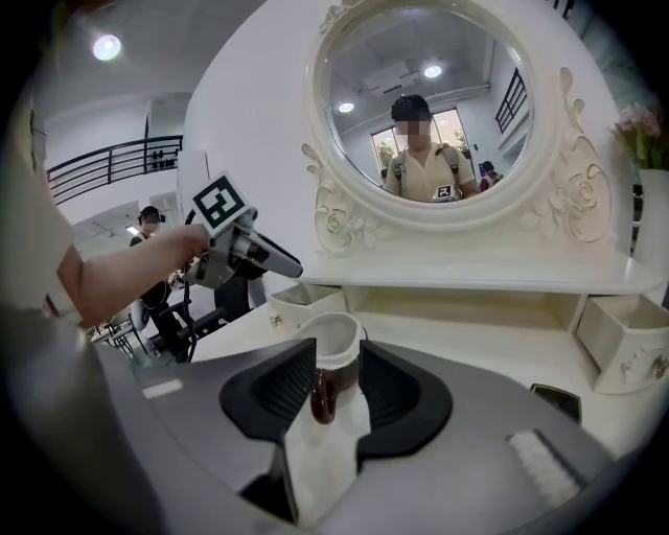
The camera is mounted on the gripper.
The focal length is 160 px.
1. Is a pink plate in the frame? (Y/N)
N
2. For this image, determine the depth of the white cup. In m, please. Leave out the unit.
0.220
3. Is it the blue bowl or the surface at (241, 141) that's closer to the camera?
Can't see any blue bowl
